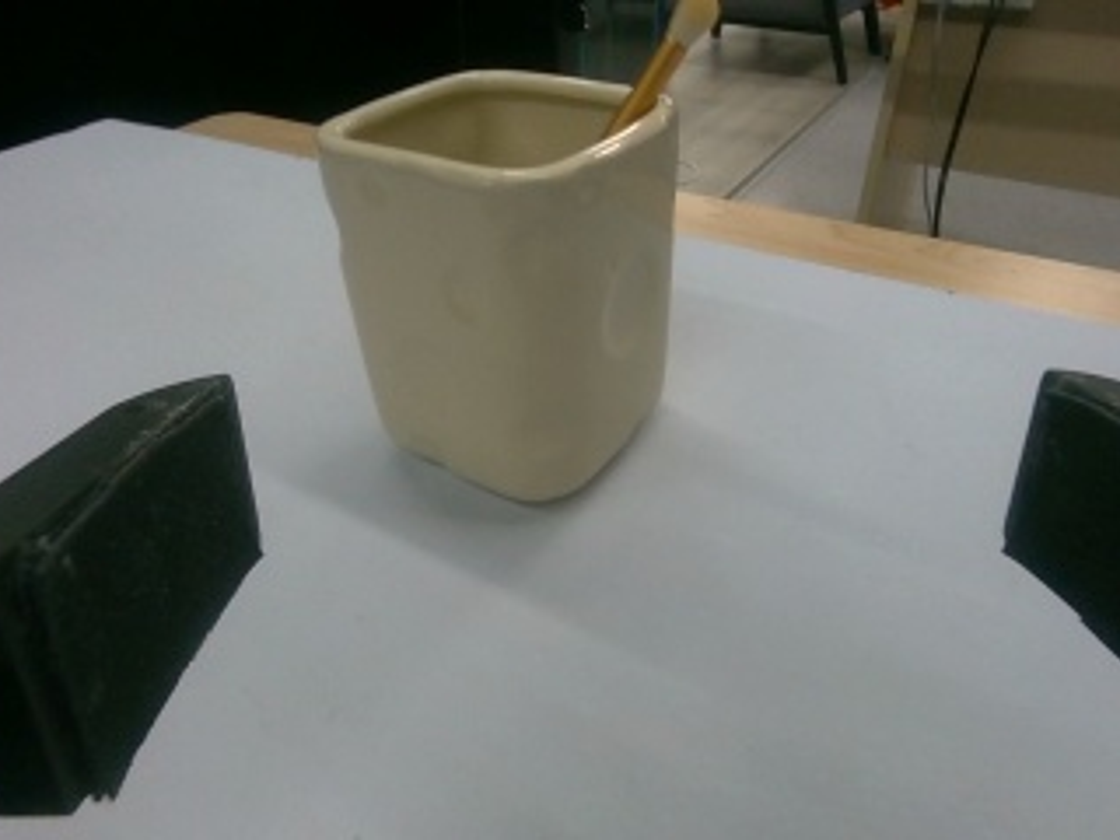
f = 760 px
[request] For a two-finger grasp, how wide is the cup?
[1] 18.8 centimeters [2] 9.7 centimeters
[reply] [2]
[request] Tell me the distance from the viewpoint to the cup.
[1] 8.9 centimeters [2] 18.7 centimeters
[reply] [2]
